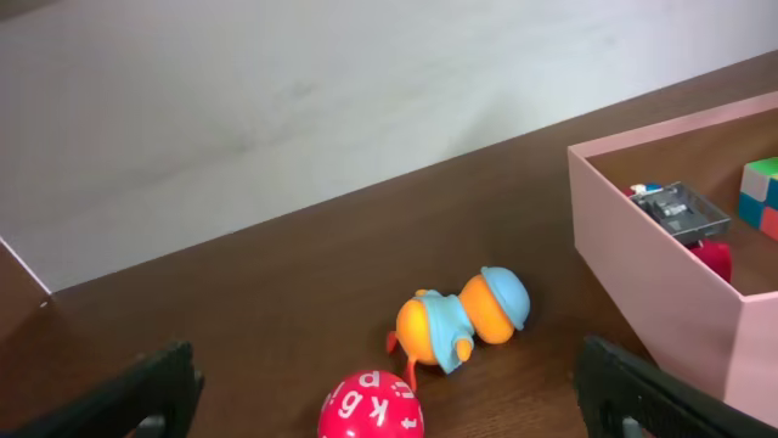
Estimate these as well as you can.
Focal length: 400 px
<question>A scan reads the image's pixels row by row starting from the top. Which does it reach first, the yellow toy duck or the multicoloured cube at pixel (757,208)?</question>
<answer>the multicoloured cube</answer>
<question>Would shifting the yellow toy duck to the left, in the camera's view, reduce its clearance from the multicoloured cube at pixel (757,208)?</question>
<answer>no</answer>
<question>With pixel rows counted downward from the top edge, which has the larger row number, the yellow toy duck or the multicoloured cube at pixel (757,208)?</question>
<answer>the yellow toy duck</answer>
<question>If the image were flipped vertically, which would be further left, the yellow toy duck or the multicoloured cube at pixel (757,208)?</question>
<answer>the yellow toy duck</answer>
